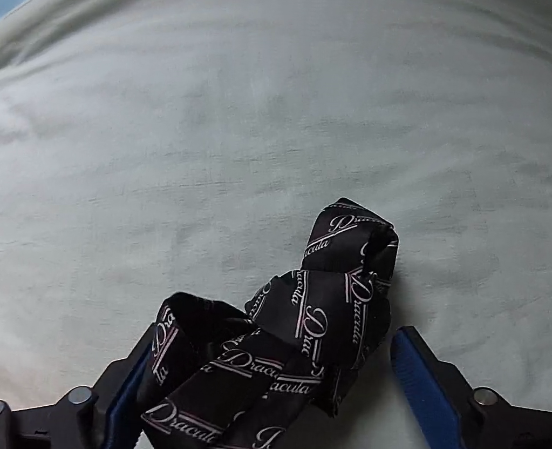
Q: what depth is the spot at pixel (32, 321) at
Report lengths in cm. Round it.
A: 14 centimeters
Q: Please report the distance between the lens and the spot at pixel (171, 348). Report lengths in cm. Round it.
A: 8 centimeters
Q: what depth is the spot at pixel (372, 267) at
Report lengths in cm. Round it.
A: 10 centimeters
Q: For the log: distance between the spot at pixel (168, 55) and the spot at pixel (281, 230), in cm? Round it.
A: 16 centimeters
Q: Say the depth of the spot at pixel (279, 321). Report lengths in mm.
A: 94 millimeters
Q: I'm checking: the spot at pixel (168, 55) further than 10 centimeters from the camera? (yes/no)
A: Yes
